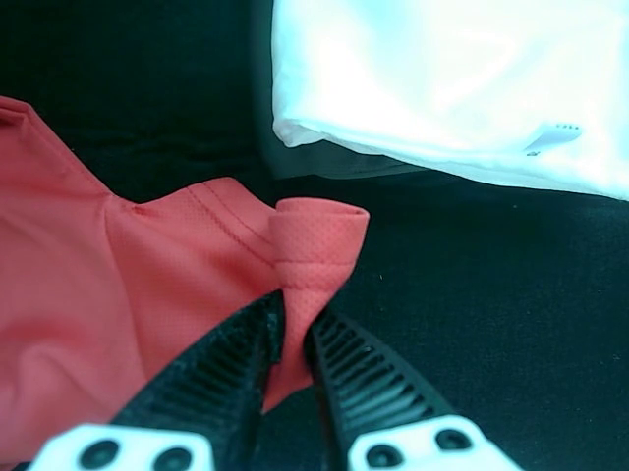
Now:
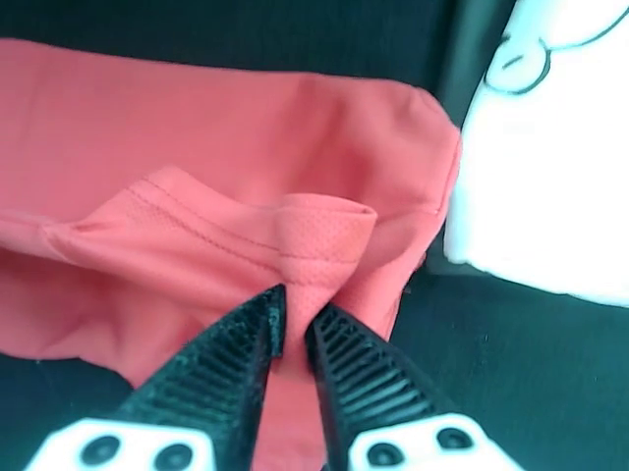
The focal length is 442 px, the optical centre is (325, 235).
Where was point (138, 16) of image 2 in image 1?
out of view
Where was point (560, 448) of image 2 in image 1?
[490, 419]
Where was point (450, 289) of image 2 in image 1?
hidden
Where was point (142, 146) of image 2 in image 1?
out of view
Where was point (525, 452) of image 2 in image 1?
hidden
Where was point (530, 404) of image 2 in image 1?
[442, 365]
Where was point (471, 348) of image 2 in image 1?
[357, 300]
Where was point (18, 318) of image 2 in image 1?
out of view
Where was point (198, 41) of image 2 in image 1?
out of view
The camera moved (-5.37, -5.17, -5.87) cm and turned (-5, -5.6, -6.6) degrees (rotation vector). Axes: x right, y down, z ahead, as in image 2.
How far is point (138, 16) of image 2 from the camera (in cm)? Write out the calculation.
In image 1: out of view, so can't triangulate
Estimated depth ≈ 22.0 cm
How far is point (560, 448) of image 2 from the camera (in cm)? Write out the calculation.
In image 1: (490, 419)
Lens distortion: small
With the camera's turn undone = (490, 419) rotated by (5, 5.6, 6.6) degrees = (514, 402)
Shift in x = 514 - 560 = -46 px
Pixels from centre = 514 - 325 = 189 px
Depth = (focal length · move right - pixels from centre · move ahead) / shift = (442 · (-5.37) - 189 · (-5.87)) / (-46) = (-2373.54 - (-1109.43)) / (-46) = -1264.11 / (-46) = 27.5 cm
